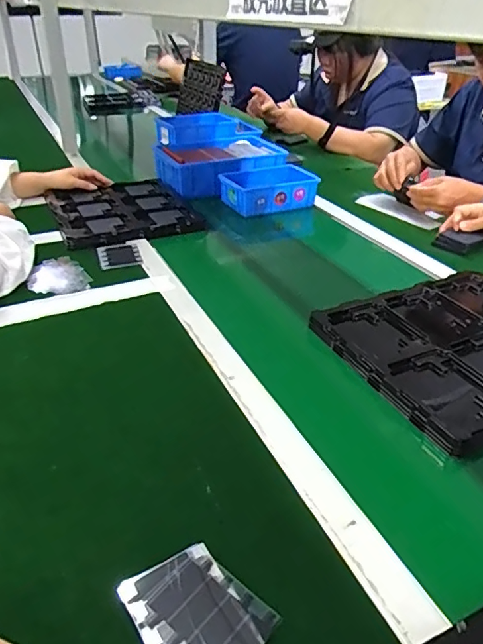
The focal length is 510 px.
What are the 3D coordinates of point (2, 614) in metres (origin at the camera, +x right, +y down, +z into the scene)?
(-0.188, 0.230, 0.400)

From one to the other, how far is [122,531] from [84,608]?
0.226 ft

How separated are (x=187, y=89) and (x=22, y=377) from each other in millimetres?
1284

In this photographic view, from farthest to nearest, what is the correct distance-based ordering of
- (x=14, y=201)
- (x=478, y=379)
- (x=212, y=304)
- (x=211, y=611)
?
(x=14, y=201) → (x=212, y=304) → (x=478, y=379) → (x=211, y=611)

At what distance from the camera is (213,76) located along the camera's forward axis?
1.50 m

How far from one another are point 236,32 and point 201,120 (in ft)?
2.70

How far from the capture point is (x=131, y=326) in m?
0.71

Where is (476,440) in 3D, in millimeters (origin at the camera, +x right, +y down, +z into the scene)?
(248, 125, 544)

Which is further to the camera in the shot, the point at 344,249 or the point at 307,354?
the point at 344,249

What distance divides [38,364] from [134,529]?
0.28m

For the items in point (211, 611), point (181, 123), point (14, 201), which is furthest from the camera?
point (181, 123)

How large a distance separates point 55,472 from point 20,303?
344 mm

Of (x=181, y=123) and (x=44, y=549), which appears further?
(x=181, y=123)

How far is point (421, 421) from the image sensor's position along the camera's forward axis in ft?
1.86

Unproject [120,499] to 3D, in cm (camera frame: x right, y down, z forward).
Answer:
(-11.4, 16.8, 48.3)

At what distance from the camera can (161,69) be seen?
239.0cm

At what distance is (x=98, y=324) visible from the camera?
2.387ft

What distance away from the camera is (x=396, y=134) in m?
1.62

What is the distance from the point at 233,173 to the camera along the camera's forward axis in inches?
46.75

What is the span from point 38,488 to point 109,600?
0.487 ft

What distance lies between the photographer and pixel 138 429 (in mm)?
558

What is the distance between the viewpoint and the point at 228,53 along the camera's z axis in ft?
6.73
